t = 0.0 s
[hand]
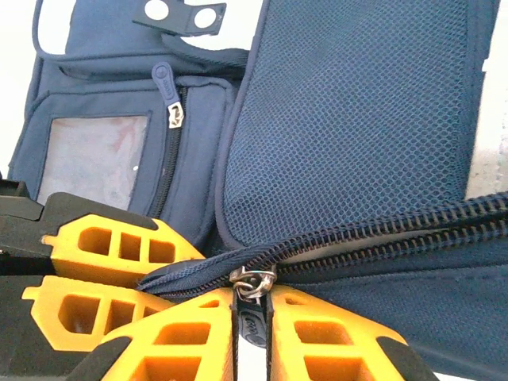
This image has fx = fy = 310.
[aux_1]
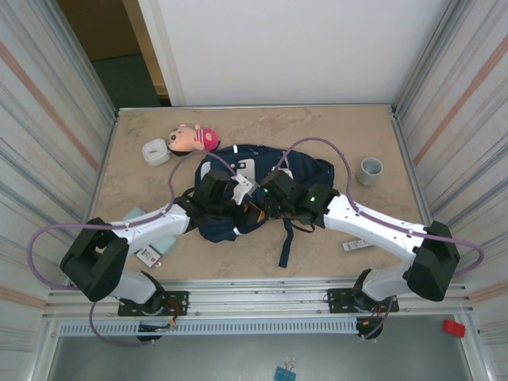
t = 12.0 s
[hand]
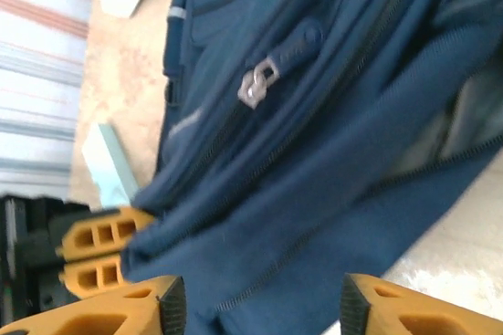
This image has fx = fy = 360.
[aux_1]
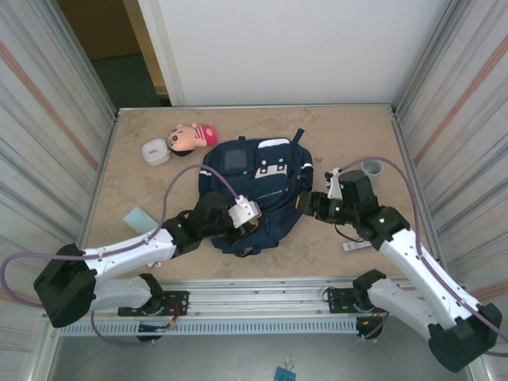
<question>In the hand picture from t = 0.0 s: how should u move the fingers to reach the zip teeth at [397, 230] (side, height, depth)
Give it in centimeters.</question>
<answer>The zip teeth at [397, 230] is 3 centimeters to the right, 3 centimeters up and 0 centimeters back.</answer>
